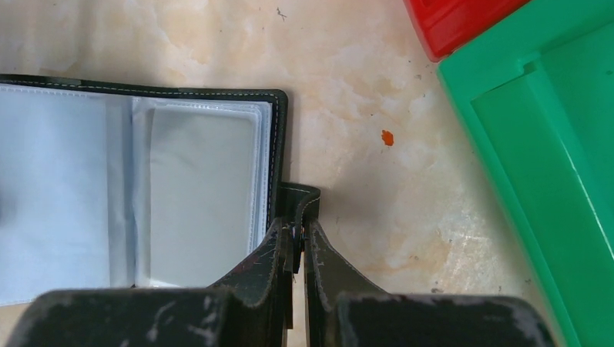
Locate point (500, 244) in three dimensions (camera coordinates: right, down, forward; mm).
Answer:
(81, 30, 139)

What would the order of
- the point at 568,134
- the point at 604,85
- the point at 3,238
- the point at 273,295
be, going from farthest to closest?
the point at 3,238 → the point at 604,85 → the point at 568,134 → the point at 273,295

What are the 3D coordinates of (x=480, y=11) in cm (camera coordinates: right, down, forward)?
(4.7, -4.4, 9.1)

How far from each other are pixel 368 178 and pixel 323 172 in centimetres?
2.1

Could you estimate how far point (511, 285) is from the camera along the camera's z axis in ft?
0.457

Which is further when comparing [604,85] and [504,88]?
[604,85]

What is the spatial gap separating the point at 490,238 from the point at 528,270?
20 mm

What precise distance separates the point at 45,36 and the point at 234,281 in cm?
19.7

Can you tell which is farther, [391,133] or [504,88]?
[391,133]

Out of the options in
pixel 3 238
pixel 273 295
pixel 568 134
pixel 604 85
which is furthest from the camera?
pixel 3 238

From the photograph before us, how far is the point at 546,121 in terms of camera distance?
8.9 cm

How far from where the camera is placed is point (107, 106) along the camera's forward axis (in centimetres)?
15.4

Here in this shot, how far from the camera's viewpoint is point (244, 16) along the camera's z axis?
0.156 metres

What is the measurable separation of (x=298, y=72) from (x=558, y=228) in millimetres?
114

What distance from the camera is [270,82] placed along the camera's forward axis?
0.156 m

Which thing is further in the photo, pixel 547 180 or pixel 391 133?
pixel 391 133

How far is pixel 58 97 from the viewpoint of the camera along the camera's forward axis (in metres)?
0.146

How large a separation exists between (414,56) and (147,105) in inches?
5.09

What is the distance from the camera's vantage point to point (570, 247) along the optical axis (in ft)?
0.316

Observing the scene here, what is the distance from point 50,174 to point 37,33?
9.3 cm

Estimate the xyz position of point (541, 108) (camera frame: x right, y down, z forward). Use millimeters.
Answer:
(63, -18, 89)

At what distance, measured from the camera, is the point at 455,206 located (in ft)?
0.464

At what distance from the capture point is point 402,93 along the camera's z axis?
14.2cm
